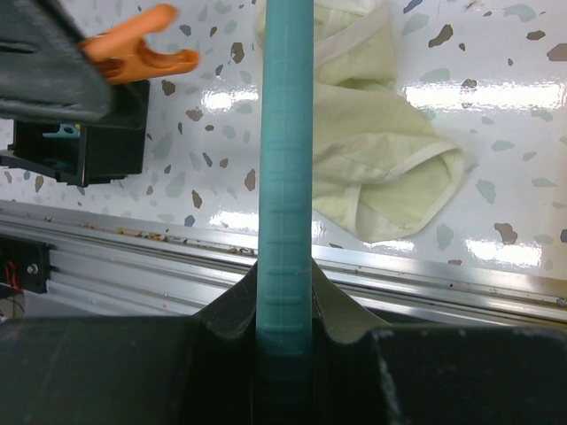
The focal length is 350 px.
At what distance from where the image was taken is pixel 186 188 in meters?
0.366

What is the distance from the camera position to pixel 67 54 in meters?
0.132

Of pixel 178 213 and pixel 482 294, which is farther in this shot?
pixel 178 213

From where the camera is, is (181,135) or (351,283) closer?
(351,283)

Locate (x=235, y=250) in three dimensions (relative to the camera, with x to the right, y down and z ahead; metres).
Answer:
(-0.056, 0.033, 0.355)

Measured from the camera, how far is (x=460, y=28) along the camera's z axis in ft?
0.835

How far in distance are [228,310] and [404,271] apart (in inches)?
9.47

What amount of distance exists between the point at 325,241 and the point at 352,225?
3.2cm

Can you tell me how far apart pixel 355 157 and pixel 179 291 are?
0.643 feet

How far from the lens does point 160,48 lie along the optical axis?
356 millimetres

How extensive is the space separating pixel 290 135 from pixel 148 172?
35.2 centimetres

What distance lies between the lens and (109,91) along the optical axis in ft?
0.447

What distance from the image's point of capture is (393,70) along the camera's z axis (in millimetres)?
275

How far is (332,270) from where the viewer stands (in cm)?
31.7

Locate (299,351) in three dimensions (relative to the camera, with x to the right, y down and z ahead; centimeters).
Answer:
(0.2, 2.7, 7.0)

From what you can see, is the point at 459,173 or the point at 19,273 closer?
the point at 459,173

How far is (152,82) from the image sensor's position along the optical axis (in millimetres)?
365
